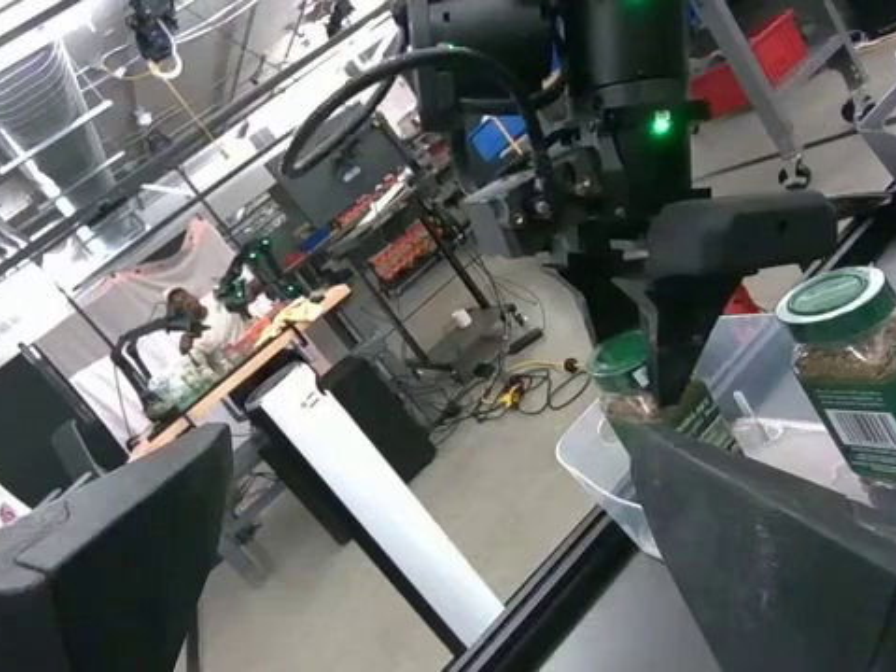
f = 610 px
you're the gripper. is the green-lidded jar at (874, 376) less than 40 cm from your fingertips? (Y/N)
Y
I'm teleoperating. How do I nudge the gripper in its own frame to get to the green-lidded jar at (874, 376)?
right 21.0 cm; down 5.0 cm; forward 15.0 cm
